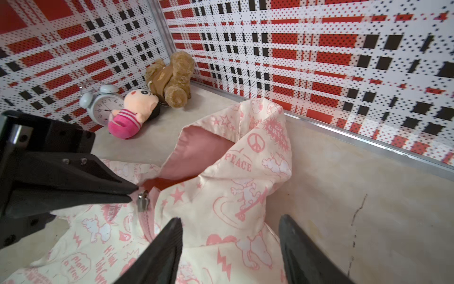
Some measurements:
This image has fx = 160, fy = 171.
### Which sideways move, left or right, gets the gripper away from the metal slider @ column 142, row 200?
right

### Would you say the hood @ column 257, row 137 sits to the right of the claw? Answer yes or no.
Yes.

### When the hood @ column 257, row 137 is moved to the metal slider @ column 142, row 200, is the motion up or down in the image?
down

